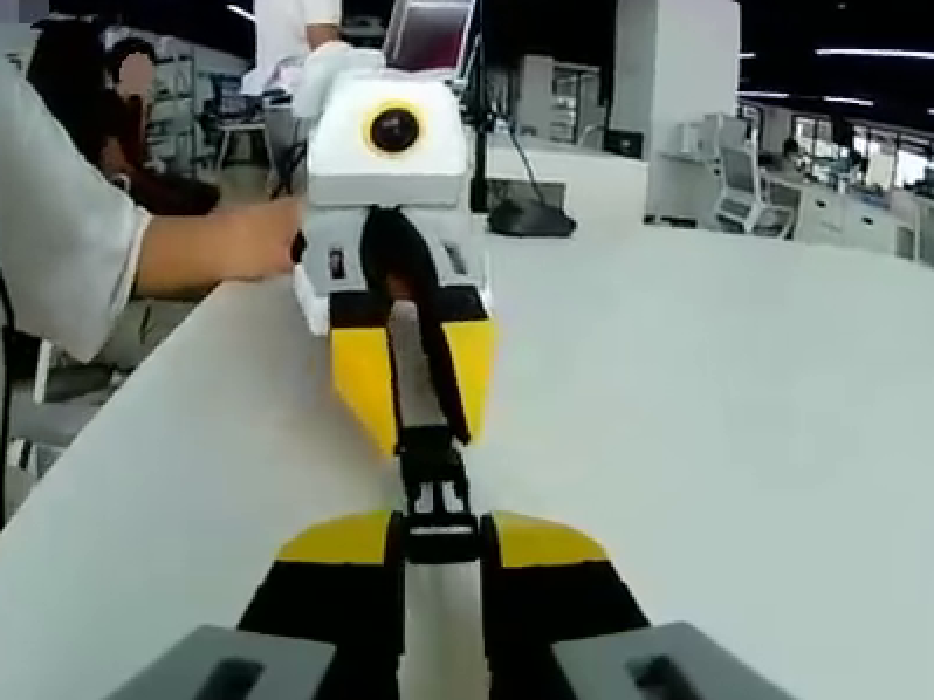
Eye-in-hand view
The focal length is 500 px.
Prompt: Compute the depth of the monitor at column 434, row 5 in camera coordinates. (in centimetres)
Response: I'd estimate 82.0 cm.

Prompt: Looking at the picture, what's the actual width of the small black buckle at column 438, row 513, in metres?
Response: Something like 0.018 m.

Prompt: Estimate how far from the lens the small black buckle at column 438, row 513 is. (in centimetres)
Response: About 13.0 cm from the camera.

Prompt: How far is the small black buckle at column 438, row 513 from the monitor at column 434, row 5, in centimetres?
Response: It comes to 93.0 cm.

